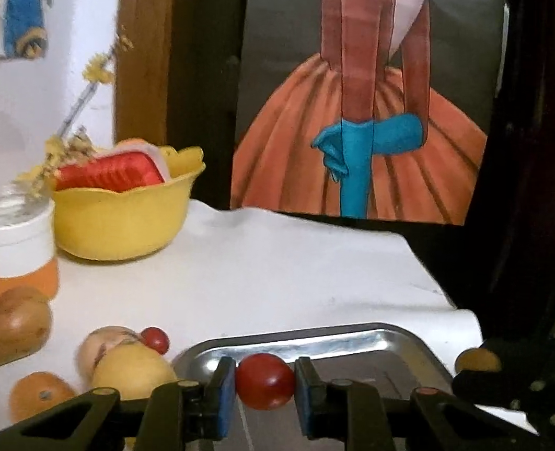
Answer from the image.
Comparing how far the surface at [127, 157] and the surface at [372, 212] are from the camera, the farther is the surface at [372, 212].
Comparing how far the surface at [53, 27] and the surface at [538, 82] are from the camera, the farther is the surface at [538, 82].
Comparing how far the surface at [81, 331] and the surface at [473, 40] are from the camera, the farther is the surface at [473, 40].
From the lens, the surface at [277, 189] is about 82 cm away.
The surface at [53, 27] and the surface at [127, 157] sit about 23 cm from each other.
Measured point to point, the surface at [473, 40] and the surface at [372, 212] are 49 cm apart.
